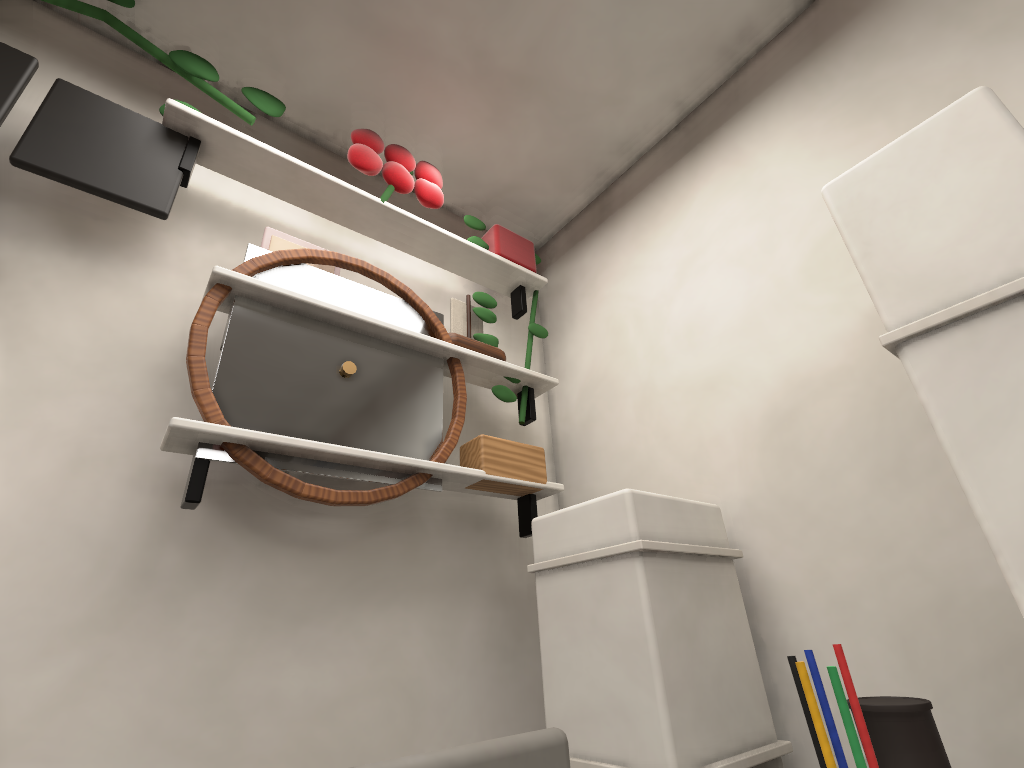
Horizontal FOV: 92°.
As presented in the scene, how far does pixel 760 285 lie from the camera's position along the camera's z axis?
1.466 meters

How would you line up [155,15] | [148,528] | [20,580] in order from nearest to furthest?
1. [20,580]
2. [148,528]
3. [155,15]

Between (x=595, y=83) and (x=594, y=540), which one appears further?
(x=595, y=83)

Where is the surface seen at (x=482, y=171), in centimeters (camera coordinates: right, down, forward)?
(-12.2, -87.7, 204.8)

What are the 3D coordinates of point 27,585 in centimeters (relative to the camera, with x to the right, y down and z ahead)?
(-94.7, 39.4, 97.0)

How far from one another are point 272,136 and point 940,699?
2.396 m

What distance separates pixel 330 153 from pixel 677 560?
6.102 feet

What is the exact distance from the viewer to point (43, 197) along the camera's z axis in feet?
4.115

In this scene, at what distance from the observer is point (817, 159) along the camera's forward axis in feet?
4.656

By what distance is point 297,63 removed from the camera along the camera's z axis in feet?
5.357

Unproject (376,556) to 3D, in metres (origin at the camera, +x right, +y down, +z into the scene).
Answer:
(-0.385, 0.490, 1.410)

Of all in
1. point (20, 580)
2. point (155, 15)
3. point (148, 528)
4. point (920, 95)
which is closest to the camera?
point (20, 580)

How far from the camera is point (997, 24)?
3.767 ft

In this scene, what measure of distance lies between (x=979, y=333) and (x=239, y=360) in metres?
1.412

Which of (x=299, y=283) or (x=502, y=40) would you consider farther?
(x=502, y=40)

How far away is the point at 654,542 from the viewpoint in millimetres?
1061

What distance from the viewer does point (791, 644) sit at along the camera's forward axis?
1177mm

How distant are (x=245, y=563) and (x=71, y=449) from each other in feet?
1.475

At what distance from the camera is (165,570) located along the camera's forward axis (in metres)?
1.109

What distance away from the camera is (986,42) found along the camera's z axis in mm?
1157

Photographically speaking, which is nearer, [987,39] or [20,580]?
[20,580]

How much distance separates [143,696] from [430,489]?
72.9 centimetres

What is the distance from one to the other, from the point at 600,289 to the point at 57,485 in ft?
5.757
